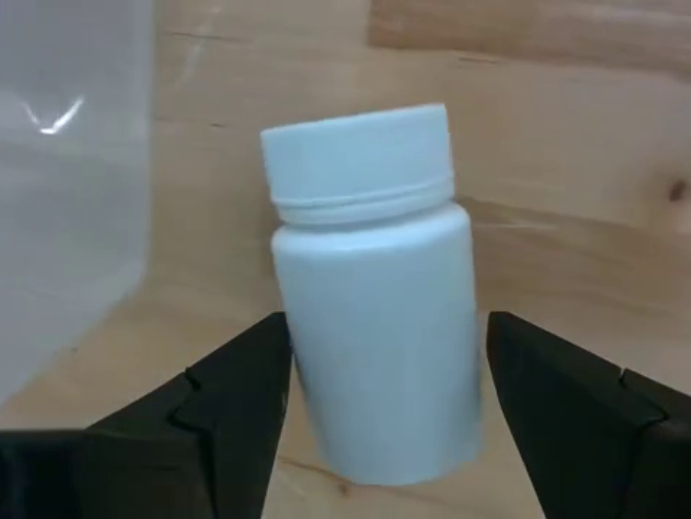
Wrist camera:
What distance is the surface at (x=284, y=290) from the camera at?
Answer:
About 3.5 in.
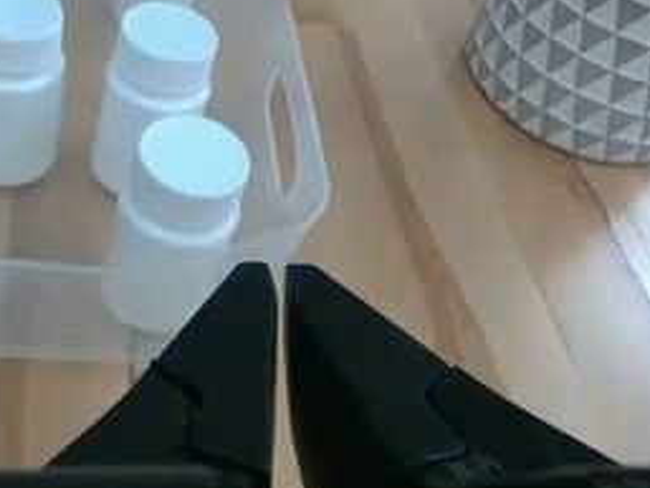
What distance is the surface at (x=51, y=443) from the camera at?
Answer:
About 10.1 in.
